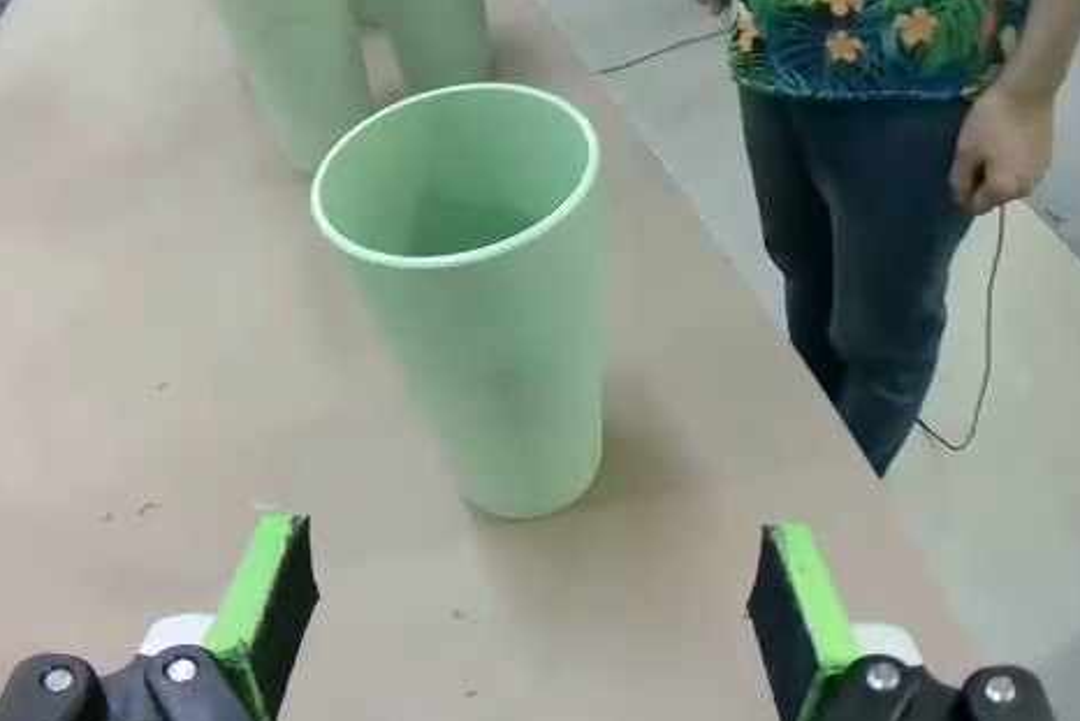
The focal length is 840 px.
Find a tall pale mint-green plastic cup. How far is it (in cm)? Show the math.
Location: (460, 200)
Edge pixels: (457, 86), (457, 485)
Span in pixels = 485 - 86 = 399 px
True span ≈ 15.2 cm
Depth = focal length * true span / span in pixels = 840 * 15.2 / 399 = 32.0 cm
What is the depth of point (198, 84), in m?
0.716
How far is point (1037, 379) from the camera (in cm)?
114.7
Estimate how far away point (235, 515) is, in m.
0.366
